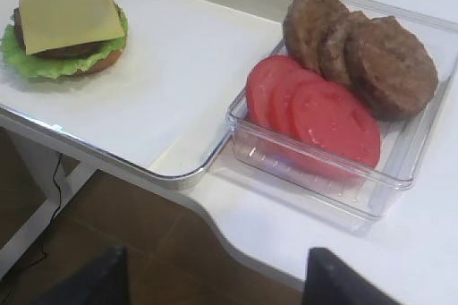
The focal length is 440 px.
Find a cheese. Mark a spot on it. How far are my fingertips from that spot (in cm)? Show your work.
Where the fingertips would meet: at (216, 279), depth: about 12.2 cm
Cheese: at (59, 17), depth: about 38.7 cm
Ahead = object depth - fingertip depth = 38.7 - 12.2 = 26.5 cm
Right of the fingertips: about -13.9 cm
Down from the fingertips: about -17.7 cm
Distance = sqrt(ahead^2 + right^2 + down^2) = sqrt(26.5^2 + (-13.9)^2 + (-17.7)^2) = 34.8 cm
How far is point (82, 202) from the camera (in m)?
1.268
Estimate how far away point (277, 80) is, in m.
0.330
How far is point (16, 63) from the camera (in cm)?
38.9
